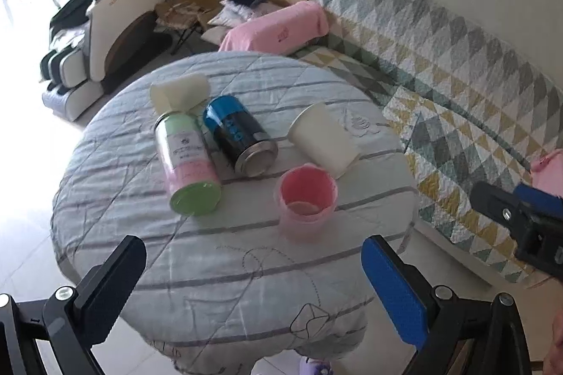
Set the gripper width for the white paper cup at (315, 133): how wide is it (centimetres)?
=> About 6.1 centimetres across.
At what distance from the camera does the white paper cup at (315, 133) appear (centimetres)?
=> I'd estimate 33.0 centimetres.
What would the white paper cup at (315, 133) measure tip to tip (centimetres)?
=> close to 9.4 centimetres
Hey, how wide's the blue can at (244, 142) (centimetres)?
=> Close to 5.9 centimetres.
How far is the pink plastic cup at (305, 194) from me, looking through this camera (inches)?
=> Depth: 11.8 inches.
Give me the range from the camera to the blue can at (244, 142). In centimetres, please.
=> The depth is 31.8 centimetres.
